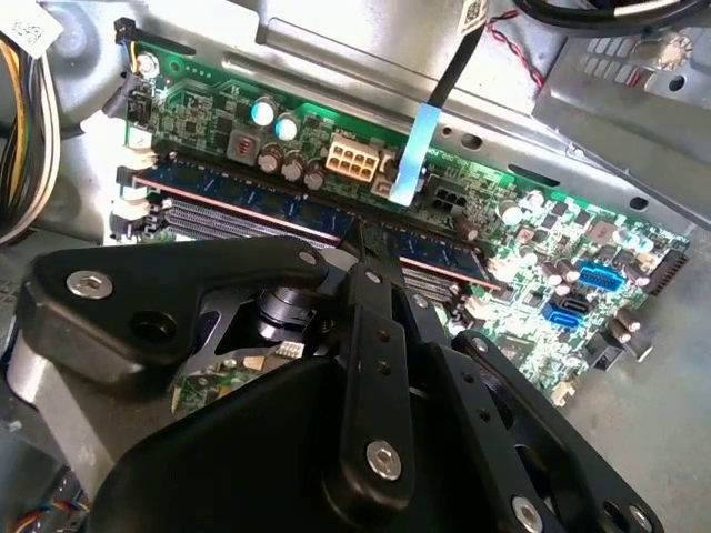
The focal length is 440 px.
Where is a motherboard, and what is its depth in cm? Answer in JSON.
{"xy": [529, 265], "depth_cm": 20.1}
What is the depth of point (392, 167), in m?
0.167
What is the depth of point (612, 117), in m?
0.128
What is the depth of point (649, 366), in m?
0.204
